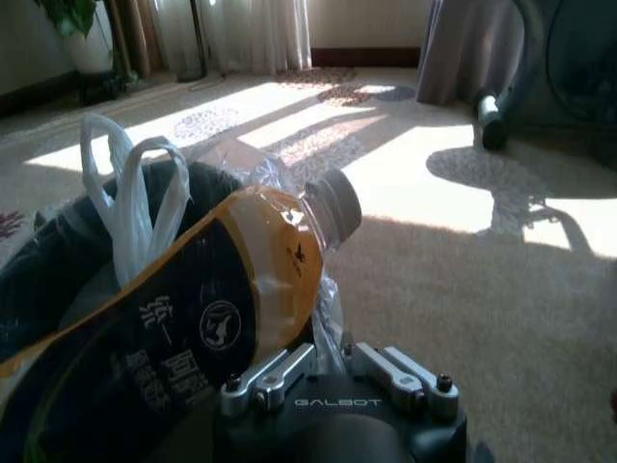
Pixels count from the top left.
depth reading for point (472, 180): 103.0 cm
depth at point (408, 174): 109.1 cm
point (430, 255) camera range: 80.3 cm
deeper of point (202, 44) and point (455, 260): point (202, 44)
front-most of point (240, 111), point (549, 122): point (549, 122)
